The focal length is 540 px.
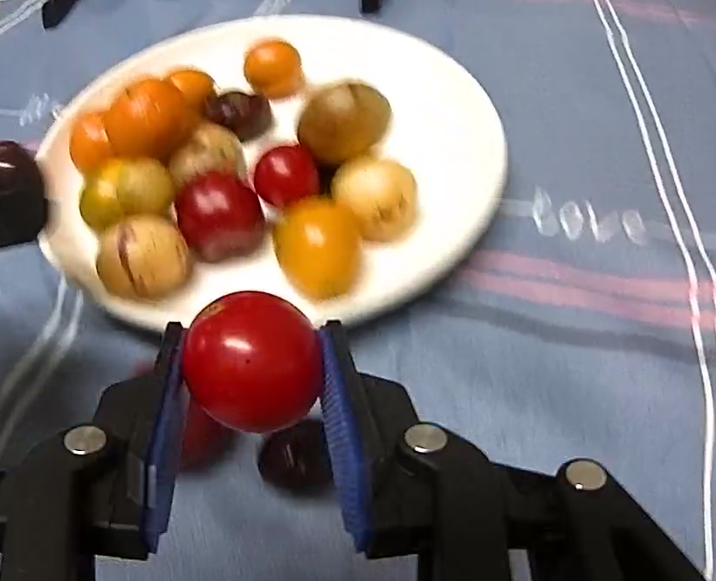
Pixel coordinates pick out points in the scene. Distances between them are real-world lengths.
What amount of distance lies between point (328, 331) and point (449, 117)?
0.214 meters

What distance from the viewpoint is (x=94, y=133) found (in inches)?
10.00

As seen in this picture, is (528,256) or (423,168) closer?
(528,256)

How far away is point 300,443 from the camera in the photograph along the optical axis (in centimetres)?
18.1

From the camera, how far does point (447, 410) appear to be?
207 millimetres

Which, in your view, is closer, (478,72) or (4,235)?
(4,235)

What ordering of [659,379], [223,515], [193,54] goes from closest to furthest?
[223,515] → [659,379] → [193,54]

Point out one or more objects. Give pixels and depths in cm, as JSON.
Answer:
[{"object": "red tomato", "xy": [251, 362], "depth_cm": 10.3}, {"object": "large red fruit", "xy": [200, 432], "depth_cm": 17.8}]

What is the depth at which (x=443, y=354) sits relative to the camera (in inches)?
8.74

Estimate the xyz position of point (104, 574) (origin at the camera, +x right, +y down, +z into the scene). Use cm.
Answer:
(-8.6, 10.9, 16.2)

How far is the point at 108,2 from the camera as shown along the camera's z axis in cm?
44.8

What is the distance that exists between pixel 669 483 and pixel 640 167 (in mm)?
183

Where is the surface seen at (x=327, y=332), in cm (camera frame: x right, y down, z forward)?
(-0.6, 0.9, 11.5)

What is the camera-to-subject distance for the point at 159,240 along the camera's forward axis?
0.695 ft

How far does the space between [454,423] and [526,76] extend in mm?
254

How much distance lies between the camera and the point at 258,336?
104 mm

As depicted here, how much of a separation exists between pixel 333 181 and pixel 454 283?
0.074 meters

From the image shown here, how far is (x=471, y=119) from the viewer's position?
0.279 metres
